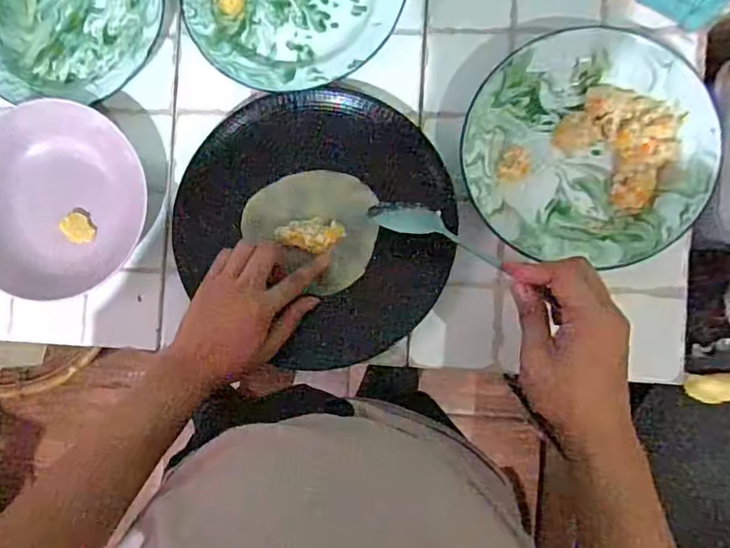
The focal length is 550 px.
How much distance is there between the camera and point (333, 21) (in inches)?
22.38

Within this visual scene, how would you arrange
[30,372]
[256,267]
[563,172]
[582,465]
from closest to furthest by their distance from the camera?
1. [582,465]
2. [256,267]
3. [563,172]
4. [30,372]

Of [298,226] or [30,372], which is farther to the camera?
[30,372]

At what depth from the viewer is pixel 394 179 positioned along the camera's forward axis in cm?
54.9

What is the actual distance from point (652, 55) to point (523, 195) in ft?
0.514

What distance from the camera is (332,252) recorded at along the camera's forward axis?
0.532m

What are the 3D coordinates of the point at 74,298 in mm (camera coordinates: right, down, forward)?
(-304, 25, 525)

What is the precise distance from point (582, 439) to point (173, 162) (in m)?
0.442

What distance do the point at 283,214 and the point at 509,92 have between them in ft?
0.782

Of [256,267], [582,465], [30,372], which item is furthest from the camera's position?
[30,372]

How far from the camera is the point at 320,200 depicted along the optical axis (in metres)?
0.543

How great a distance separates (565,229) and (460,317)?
126 mm

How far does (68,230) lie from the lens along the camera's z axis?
1.676 feet

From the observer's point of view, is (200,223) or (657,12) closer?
(200,223)

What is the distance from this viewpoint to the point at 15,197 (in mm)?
504

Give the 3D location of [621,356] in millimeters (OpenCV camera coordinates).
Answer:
(183, 63, 444)

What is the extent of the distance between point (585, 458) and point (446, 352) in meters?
0.159

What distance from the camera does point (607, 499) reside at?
404mm

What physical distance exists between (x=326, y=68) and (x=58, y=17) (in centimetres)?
29.7

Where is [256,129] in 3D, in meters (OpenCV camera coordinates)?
(-0.109, -0.140, 0.530)

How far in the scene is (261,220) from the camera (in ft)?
1.758

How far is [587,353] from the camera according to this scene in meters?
0.432

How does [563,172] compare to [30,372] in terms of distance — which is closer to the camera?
[563,172]
